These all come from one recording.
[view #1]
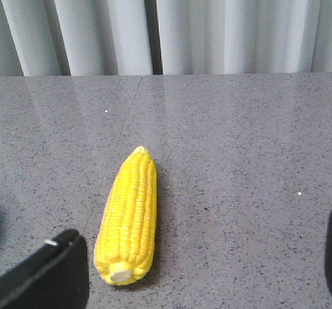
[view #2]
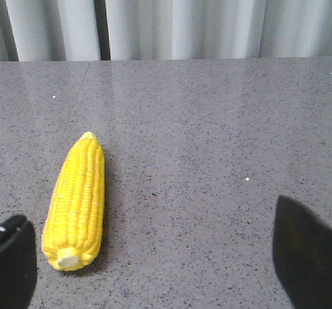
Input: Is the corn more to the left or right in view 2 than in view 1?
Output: left
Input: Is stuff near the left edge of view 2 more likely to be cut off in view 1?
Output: no
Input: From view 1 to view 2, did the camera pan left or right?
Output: right
